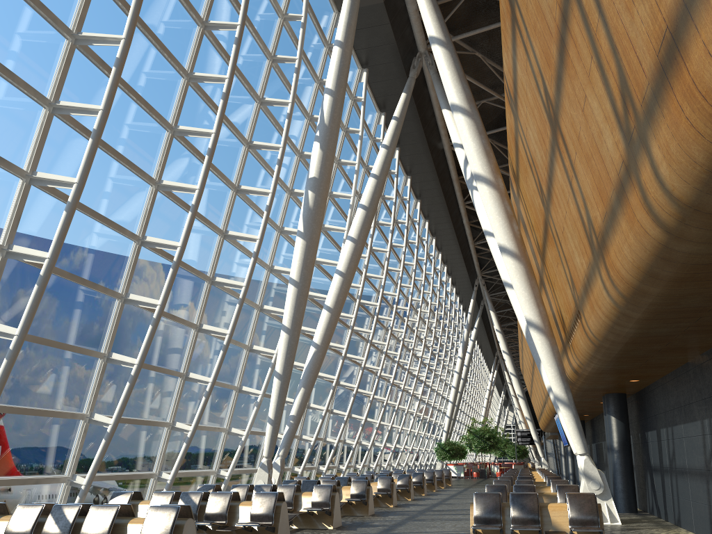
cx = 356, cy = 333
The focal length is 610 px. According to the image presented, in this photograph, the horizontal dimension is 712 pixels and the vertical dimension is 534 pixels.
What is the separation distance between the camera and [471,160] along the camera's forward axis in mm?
13601

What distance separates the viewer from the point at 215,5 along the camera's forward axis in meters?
12.3

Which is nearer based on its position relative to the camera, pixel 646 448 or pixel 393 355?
pixel 646 448

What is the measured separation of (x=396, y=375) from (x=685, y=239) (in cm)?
2909

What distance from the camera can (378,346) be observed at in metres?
29.1

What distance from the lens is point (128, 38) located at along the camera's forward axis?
8.81m

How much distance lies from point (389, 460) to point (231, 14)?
25237 mm

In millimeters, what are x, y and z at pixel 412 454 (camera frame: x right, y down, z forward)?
(4000, 8528, 43267)

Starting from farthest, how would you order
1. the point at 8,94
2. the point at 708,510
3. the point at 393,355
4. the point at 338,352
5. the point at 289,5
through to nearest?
1. the point at 393,355
2. the point at 338,352
3. the point at 289,5
4. the point at 708,510
5. the point at 8,94

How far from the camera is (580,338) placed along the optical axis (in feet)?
35.3

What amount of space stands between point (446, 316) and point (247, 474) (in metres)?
30.4

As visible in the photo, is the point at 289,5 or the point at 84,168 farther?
the point at 289,5

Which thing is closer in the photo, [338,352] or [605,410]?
[605,410]

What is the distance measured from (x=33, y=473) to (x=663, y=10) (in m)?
10.5

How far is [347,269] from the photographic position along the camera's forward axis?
689 inches

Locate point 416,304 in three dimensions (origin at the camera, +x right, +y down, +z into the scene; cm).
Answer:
(344, -168, 3501)

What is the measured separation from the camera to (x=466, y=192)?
36115mm

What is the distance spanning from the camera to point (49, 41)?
8.81 meters

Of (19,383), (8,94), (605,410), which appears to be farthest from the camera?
(605,410)

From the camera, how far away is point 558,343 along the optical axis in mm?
14359

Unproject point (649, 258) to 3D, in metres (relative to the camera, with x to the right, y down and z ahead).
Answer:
(2.73, -0.70, 5.69)

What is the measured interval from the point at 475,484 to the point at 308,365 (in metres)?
19.6

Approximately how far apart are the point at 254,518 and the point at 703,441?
24.8 ft
